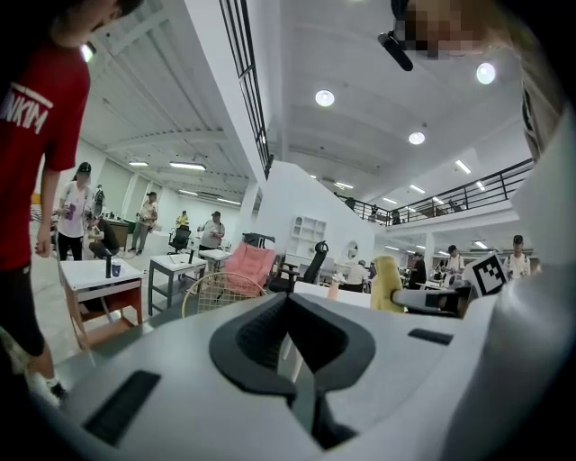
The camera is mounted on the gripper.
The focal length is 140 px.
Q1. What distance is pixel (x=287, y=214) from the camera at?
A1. Pixel (x=287, y=214) has a depth from the camera of 4075 mm.

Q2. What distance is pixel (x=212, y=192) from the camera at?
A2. Pixel (x=212, y=192) has a depth from the camera of 5081 mm.

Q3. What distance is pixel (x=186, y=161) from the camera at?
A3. Pixel (x=186, y=161) has a depth from the camera of 2967 mm.

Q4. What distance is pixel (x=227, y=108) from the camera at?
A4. Pixel (x=227, y=108) has a depth from the camera of 1188 mm.

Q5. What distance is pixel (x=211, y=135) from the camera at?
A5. Pixel (x=211, y=135) has a depth from the camera of 1811 mm.

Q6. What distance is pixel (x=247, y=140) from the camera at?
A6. Pixel (x=247, y=140) has a depth from the camera of 1986 mm.

